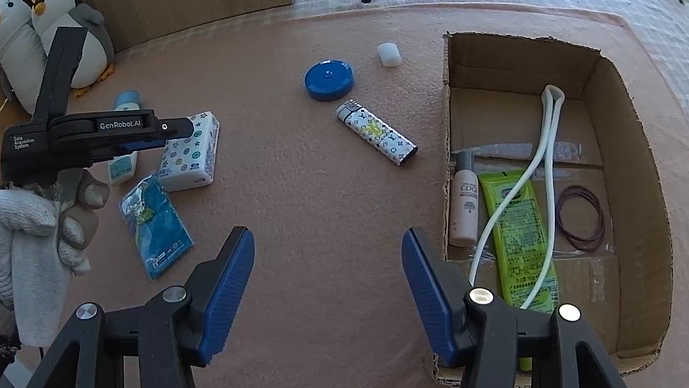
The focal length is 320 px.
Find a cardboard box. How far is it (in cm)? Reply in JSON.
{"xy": [505, 102], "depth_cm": 26.5}
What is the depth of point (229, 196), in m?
0.278
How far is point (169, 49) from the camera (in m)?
0.462
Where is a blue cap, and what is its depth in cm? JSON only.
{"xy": [329, 78], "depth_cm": 31.4}
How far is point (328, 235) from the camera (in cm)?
23.9
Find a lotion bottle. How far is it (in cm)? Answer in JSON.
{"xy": [466, 183], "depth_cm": 21.4}
